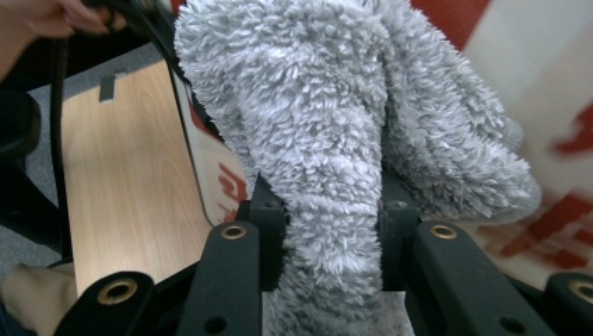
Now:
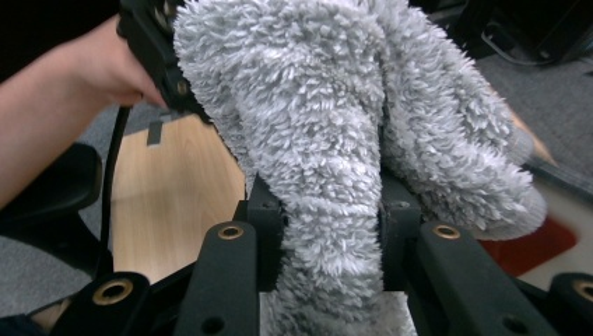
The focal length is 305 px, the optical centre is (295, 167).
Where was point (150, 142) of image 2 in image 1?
[102, 97]
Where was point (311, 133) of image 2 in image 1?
moved
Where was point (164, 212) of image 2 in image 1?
[122, 167]
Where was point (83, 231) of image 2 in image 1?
[37, 197]
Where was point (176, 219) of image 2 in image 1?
[135, 172]
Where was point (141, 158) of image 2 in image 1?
[94, 115]
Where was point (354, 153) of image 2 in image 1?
moved
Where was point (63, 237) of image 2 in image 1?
[13, 204]
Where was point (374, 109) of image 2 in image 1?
moved
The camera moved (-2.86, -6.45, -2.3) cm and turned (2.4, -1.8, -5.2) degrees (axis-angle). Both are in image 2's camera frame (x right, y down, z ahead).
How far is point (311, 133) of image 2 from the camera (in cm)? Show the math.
In image 1: it moved, so can't triangulate
Depth by eye: about 7.7 cm
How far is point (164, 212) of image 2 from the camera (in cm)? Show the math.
In image 1: (122, 167)
Lens distortion: small
Without the rotation = (122, 167) rotated by (-2.4, 1.8, 5.2) degrees = (135, 165)
Disparity in y = 165 - 212 = -47 px
Pixels from centre = 165 - 167 = -2 px
Depth = (focal length * move down - pixels from centre * move ahead) / disparity = (305 * (-6.45) - (-2) * (-2.3)) / (-47) = (-1967.25 - 4.6) / (-47) = -1971.85 / (-47) = 42.0 cm
